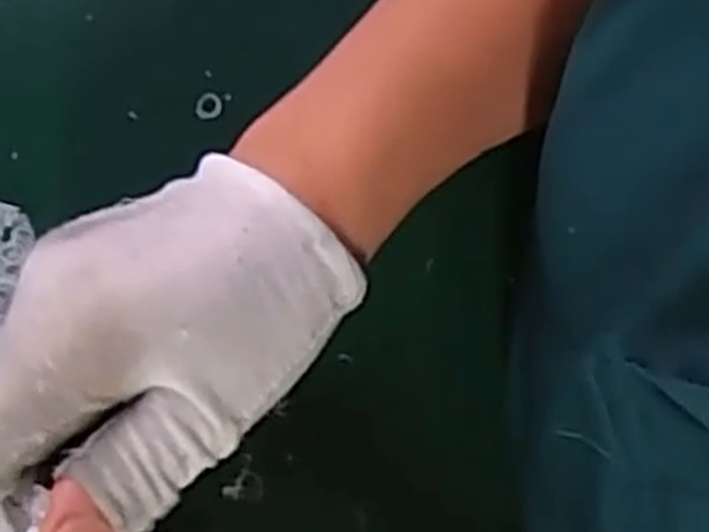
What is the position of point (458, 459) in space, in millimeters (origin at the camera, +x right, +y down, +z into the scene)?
(35, 66, 352)

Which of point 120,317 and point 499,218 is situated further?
point 499,218

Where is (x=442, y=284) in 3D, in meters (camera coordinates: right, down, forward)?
(0.031, 0.006, 0.367)

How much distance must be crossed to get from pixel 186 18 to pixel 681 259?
23.1 centimetres

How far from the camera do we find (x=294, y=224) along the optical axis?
0.262 metres

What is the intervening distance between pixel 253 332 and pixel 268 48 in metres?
0.156

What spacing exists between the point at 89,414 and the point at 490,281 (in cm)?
17.2

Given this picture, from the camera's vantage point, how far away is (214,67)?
1.212ft

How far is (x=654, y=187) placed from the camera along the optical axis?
0.738 ft

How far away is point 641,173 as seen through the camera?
0.758ft

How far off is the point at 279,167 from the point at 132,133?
0.354 ft

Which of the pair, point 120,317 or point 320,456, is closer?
point 120,317

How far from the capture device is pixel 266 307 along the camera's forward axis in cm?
25.5

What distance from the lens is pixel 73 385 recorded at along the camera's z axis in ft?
0.784

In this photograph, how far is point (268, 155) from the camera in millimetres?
283

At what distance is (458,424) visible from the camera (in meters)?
0.355

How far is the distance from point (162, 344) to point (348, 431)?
0.127 meters

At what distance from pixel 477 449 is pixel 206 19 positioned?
0.189 meters

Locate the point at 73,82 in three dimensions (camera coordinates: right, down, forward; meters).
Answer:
(-0.109, -0.071, 0.366)

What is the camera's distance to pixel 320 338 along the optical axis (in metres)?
0.268
